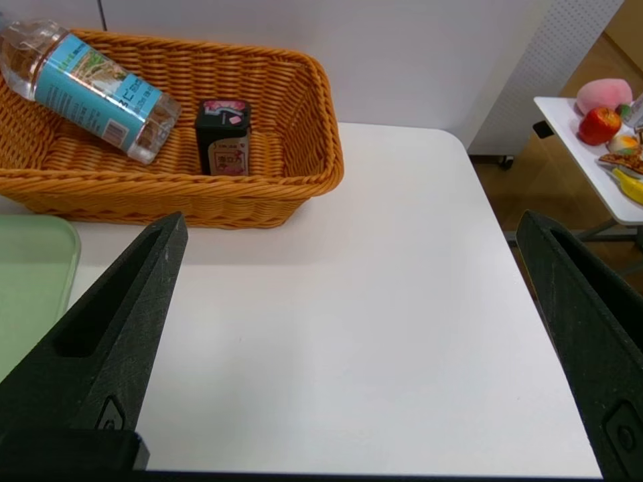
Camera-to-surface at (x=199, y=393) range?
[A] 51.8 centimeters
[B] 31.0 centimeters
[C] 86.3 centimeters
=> B
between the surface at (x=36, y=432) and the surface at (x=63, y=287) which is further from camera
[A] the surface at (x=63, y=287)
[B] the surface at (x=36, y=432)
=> A
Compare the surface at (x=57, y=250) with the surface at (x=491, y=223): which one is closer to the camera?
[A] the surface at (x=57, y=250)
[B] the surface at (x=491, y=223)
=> A
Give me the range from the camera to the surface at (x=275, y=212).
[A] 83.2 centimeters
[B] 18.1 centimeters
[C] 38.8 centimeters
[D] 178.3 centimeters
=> C
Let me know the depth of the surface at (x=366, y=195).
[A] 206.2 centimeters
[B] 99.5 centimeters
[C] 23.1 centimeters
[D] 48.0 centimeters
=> D
